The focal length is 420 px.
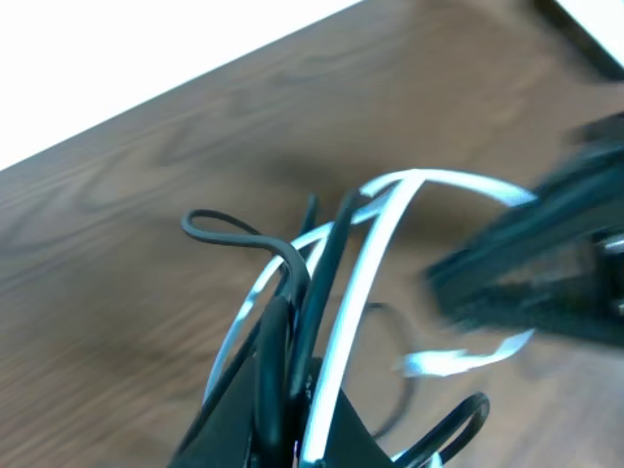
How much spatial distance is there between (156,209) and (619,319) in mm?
434

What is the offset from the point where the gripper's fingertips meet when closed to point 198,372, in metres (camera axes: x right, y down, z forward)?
(-0.099, 0.094, 0.287)

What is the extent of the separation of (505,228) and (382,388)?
290 mm

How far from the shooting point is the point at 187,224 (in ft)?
1.530

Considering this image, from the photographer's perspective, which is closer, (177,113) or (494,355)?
(494,355)

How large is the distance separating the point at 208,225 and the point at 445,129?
371mm

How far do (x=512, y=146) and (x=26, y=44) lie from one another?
24.41 inches

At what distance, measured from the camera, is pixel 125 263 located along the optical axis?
16.92 inches

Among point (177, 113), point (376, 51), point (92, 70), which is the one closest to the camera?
point (92, 70)

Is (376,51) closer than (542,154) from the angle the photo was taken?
No

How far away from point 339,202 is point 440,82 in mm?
311

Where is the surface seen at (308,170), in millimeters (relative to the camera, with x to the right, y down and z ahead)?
(-5, -80, 538)

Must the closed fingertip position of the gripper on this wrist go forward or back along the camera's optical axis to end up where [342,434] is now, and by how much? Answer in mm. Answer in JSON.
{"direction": "back", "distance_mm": 35}

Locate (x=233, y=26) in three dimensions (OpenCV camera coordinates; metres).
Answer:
(-0.114, -0.299, 0.602)

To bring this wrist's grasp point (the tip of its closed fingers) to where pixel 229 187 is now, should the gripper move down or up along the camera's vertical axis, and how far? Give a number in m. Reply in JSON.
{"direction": "up", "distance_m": 0.089}

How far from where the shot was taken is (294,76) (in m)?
0.638

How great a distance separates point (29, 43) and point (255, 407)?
493 millimetres

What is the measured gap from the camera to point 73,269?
1.364 ft

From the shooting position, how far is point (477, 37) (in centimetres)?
77.4

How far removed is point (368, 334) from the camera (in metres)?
0.430

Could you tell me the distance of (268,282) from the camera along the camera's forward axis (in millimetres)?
443

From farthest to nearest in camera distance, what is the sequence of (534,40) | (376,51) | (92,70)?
(534,40) > (376,51) > (92,70)

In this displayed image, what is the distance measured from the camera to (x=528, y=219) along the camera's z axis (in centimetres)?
14.9

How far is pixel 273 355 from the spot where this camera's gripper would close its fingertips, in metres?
0.023

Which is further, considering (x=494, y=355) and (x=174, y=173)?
(x=174, y=173)

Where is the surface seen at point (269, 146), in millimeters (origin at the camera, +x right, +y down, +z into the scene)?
(-56, -115, 551)

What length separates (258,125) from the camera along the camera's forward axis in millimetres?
569
